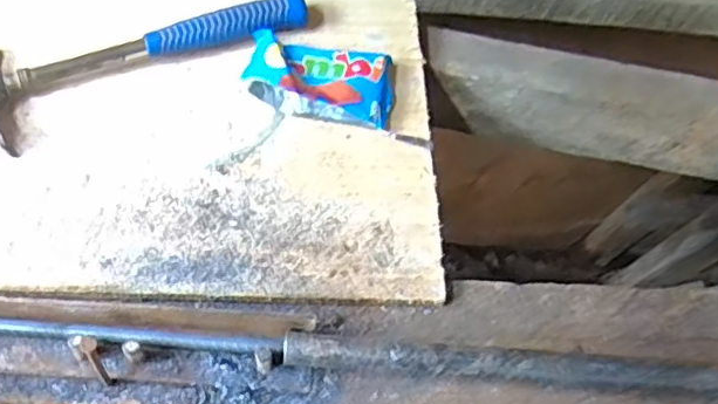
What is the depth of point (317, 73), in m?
0.49
